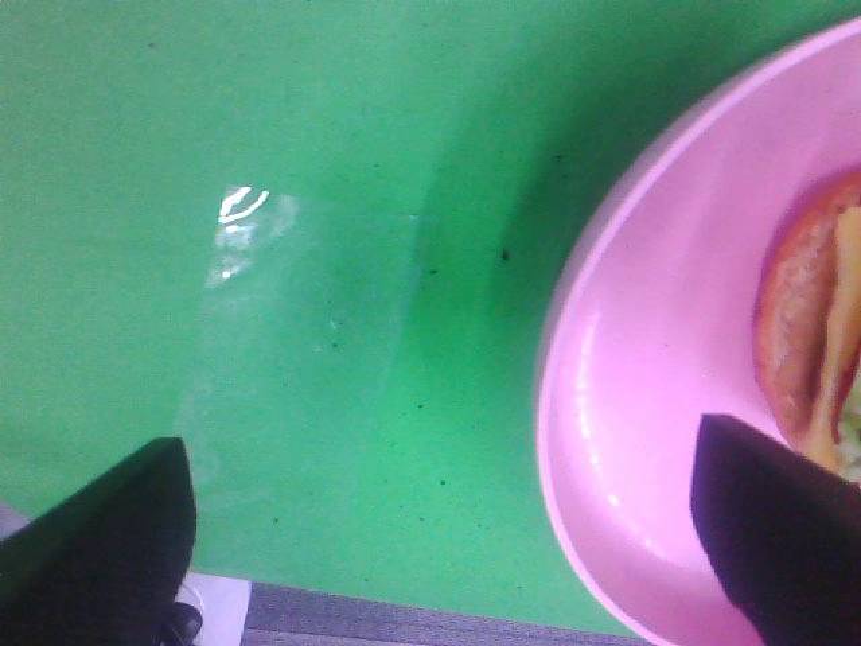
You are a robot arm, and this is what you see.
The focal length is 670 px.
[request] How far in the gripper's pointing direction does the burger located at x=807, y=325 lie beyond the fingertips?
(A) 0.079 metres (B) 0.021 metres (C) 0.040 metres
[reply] A
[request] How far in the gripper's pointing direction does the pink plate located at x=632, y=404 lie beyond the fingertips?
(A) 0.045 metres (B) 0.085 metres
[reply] B
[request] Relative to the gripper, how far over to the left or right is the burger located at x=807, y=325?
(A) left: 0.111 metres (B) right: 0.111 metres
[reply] B
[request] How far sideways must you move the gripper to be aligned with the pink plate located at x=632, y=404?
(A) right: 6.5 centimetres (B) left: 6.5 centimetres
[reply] A
